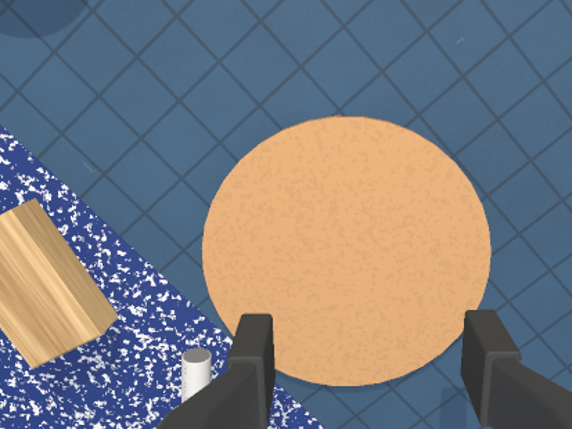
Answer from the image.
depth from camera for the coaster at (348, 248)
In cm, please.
It's 17.8 centimetres away.
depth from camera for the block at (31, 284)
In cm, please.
It's 18.2 centimetres away.
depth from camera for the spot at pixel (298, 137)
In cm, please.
It's 16.8 centimetres away.
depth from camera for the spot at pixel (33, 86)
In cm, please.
It's 17.7 centimetres away.
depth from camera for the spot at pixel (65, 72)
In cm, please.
It's 17.5 centimetres away.
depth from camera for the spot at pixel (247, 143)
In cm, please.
It's 17.5 centimetres away.
